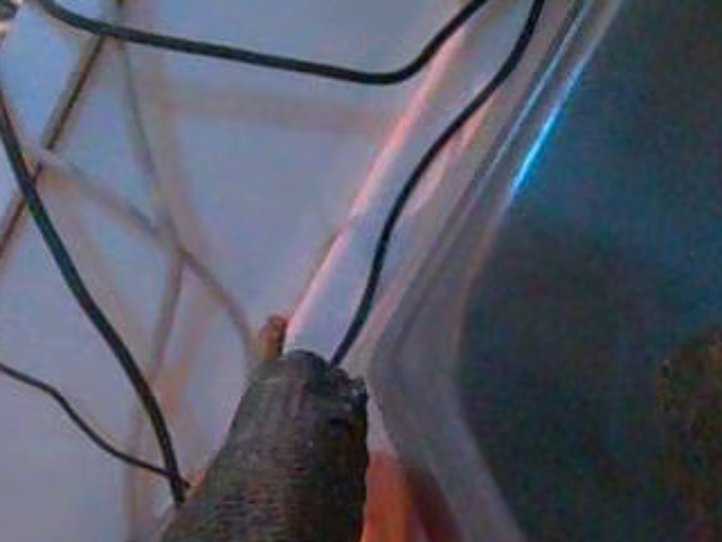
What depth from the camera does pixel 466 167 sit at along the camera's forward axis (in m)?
0.507

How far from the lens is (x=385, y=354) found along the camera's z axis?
47.3cm

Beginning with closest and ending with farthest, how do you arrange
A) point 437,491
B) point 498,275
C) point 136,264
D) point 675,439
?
point 675,439 < point 437,491 < point 498,275 < point 136,264

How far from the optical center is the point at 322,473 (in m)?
0.078

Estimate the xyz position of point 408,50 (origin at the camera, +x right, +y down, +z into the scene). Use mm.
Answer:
(27, -122, 514)

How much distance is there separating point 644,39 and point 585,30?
0.029 metres

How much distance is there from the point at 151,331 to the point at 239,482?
467 mm

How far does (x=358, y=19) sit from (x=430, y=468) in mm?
261

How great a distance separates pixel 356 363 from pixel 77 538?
20.0 centimetres

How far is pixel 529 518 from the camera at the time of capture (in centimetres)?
30.7

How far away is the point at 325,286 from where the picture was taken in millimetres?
541

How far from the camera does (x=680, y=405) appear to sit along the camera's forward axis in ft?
0.295

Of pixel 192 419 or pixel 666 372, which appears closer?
pixel 666 372

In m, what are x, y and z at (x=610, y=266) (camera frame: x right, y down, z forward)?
(0.125, -0.002, 0.443)

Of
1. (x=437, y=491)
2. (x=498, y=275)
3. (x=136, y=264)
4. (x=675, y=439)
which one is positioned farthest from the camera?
(x=136, y=264)

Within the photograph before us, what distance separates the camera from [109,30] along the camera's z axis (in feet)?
1.421

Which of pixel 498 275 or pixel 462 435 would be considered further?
pixel 498 275

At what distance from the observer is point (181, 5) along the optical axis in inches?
19.38

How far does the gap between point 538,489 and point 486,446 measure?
0.032m

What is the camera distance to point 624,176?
44.5 centimetres

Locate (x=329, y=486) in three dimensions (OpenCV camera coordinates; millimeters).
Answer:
(-3, 19, 77)

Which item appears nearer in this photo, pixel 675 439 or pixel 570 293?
pixel 675 439

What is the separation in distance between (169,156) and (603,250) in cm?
23.9
